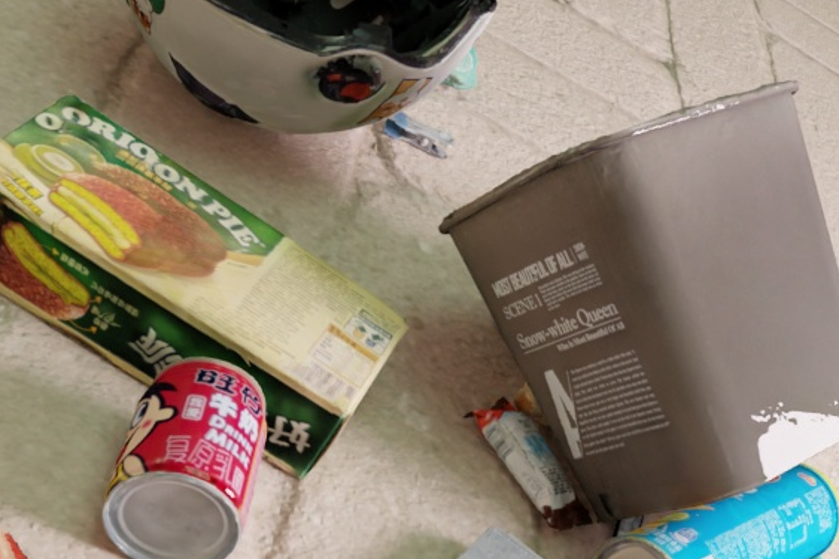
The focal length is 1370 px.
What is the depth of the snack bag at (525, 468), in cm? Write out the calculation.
Edges: (491, 405), (582, 525)
Real span ≈ 9.6 cm
Span in the image = sqrt((582 - 491)^2 + (525 - 405)^2) = 151 px
Distance from the camera = focal length * real span / span in the image = 1370 * 9.6 / 151 = 87.1 cm
